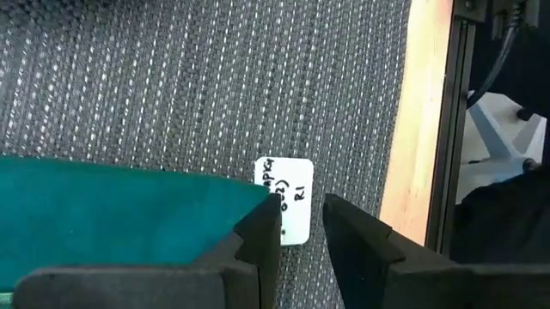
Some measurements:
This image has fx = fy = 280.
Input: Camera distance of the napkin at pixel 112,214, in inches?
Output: ~5.1 in
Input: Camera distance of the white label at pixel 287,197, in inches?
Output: ~6.7 in
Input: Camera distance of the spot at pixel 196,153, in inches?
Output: ~6.2 in
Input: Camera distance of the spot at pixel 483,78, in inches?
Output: ~7.7 in
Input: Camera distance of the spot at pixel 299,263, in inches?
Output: ~6.8 in
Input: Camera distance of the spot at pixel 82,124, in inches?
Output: ~5.7 in
